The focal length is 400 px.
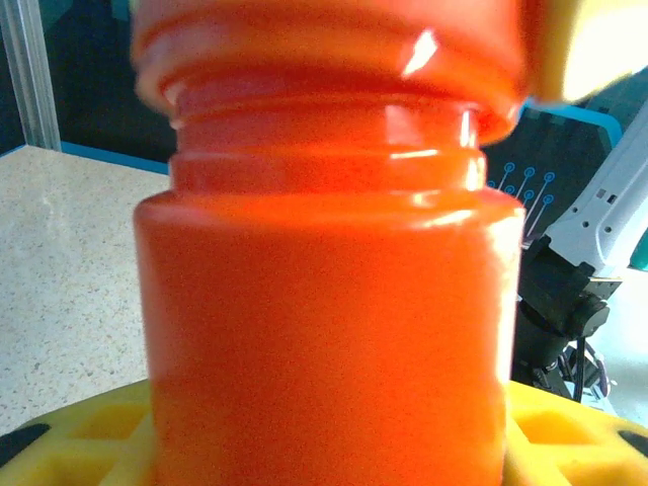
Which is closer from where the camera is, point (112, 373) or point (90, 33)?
point (112, 373)

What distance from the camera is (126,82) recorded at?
0.65 meters

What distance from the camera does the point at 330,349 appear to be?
0.05 metres

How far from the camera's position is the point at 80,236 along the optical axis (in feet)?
1.60

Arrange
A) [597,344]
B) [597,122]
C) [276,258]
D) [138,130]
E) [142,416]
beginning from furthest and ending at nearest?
[138,130]
[597,122]
[597,344]
[142,416]
[276,258]

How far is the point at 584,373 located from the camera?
1.494 ft

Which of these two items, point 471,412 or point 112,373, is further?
point 112,373

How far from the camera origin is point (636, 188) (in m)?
0.33

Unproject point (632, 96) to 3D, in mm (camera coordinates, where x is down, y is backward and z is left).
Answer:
(-219, -586, -463)

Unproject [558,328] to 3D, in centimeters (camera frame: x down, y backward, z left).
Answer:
(8.6, -39.0, -23.4)

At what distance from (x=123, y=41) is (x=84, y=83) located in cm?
10.6

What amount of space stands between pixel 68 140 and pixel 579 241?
0.81 metres

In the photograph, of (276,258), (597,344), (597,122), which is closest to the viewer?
(276,258)

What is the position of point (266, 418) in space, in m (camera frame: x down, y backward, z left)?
(0.022, -0.048, 0.007)

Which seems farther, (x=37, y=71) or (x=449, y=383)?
(x=37, y=71)

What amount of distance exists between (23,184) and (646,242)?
100.9cm

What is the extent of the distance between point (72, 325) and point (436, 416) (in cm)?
42.1

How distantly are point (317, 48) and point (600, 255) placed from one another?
15.86 inches

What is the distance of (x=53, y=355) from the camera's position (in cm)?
34.6

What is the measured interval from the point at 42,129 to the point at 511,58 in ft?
2.69

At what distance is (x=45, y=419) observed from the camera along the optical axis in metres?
0.06

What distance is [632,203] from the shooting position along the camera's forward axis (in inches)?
13.08

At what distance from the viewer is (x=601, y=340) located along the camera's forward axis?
531 millimetres
